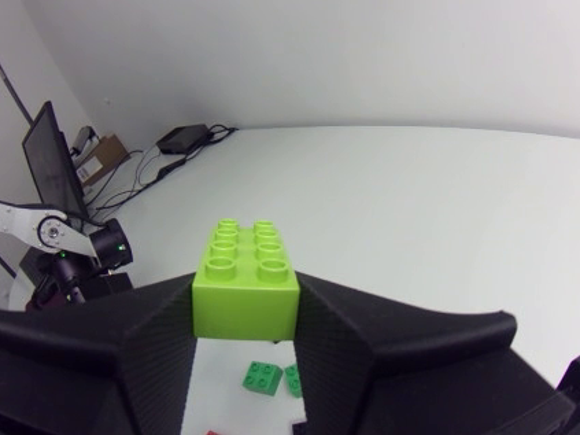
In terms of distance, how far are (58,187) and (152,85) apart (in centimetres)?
60.2

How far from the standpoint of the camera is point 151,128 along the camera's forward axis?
149.2 centimetres

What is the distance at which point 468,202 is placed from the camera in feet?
1.254

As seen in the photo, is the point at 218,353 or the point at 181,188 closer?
the point at 218,353

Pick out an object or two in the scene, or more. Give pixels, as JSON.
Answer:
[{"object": "lime brick", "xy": [250, 280]}]

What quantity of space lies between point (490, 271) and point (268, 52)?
2.213ft

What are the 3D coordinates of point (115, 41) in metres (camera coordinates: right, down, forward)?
(-0.765, -0.790, 1.079)

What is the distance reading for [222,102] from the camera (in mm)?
958

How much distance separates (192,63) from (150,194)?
44.9cm

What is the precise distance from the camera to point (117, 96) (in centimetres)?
150.4

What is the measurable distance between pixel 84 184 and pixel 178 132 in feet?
4.368

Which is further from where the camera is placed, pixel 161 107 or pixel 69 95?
pixel 69 95

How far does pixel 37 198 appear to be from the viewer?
6.721 feet

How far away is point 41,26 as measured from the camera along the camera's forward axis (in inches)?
60.23

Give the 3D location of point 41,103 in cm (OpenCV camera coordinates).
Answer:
(-207.6, -94.7, 188.8)

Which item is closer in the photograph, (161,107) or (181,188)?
(181,188)

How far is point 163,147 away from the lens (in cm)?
110.6

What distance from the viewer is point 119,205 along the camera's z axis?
0.934 m
